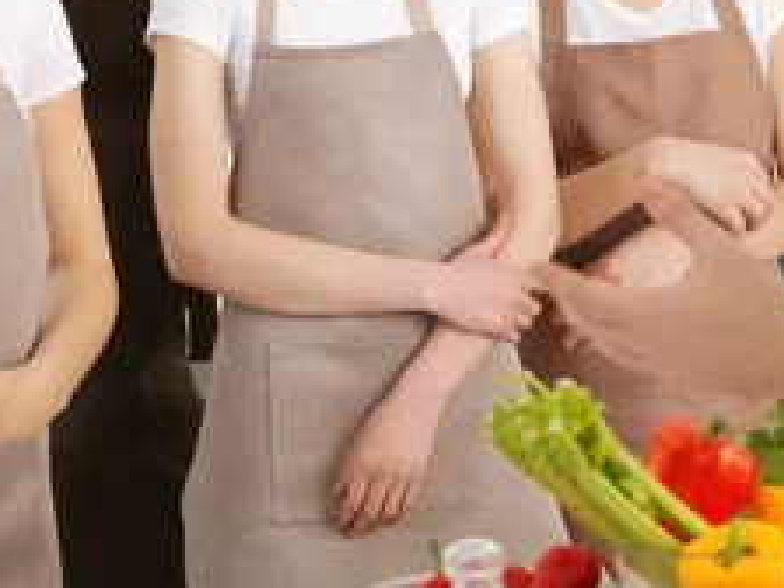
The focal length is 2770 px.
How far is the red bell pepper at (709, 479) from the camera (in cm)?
211.0
